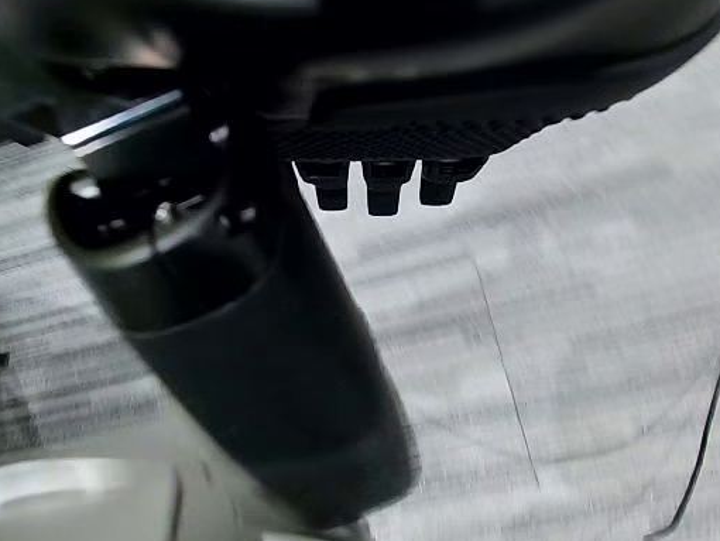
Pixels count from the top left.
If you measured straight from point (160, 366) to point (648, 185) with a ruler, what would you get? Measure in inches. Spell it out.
Thirty-one inches.
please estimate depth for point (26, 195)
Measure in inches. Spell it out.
Thirty-two inches.
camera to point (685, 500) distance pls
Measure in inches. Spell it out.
Twenty-two inches.
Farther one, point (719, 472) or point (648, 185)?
Point (648, 185).
